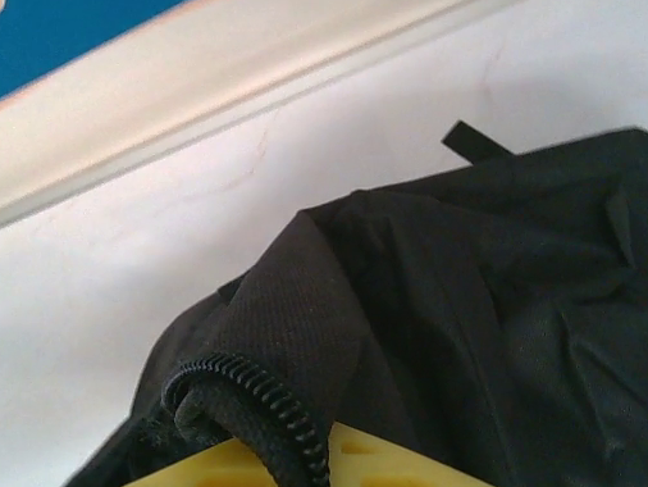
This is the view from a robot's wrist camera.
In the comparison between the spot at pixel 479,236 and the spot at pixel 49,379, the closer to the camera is the spot at pixel 479,236.
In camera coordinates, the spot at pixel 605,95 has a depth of 16.9 inches.
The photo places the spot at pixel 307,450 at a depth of 2.7 inches.
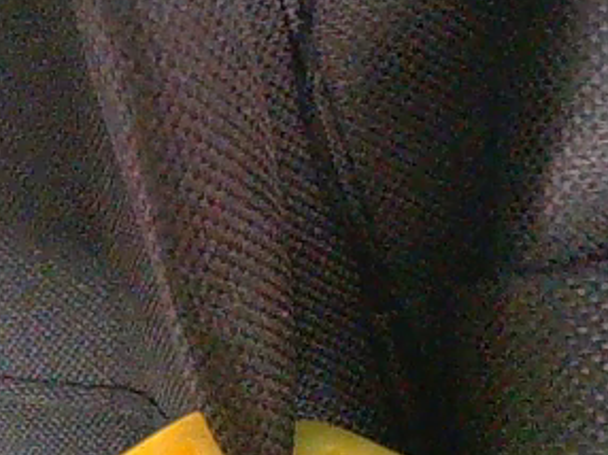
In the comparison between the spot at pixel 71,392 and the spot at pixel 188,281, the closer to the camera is the spot at pixel 188,281.
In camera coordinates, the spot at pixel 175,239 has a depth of 2.9 inches.
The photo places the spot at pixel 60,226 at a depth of 4.8 inches.
